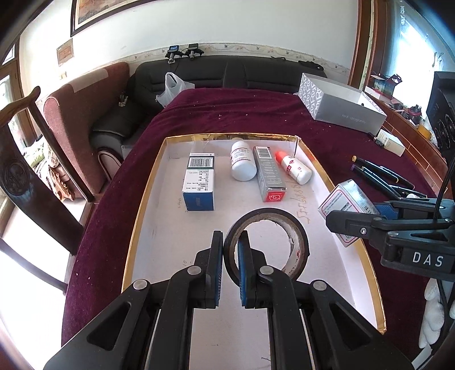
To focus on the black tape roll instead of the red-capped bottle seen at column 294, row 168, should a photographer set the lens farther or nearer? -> nearer
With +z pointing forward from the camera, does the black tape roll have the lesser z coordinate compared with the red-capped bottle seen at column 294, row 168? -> yes
